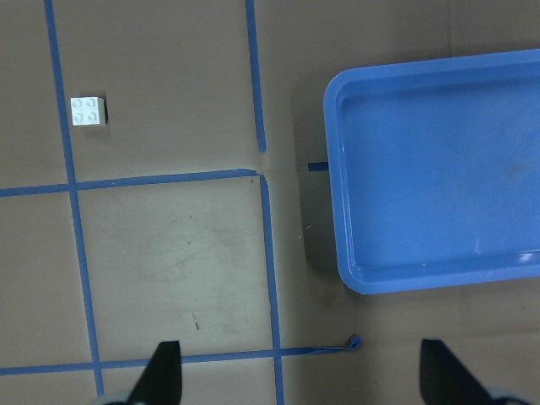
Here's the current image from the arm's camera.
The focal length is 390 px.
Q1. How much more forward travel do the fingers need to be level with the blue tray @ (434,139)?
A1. 34.2cm forward.

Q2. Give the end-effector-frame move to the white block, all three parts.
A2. Move 23.8cm left, 13.6cm up and 32.7cm forward.

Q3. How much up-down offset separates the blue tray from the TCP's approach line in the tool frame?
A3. Shift 10.0cm up to line up.

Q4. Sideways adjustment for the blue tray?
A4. Close to 18.6cm right.

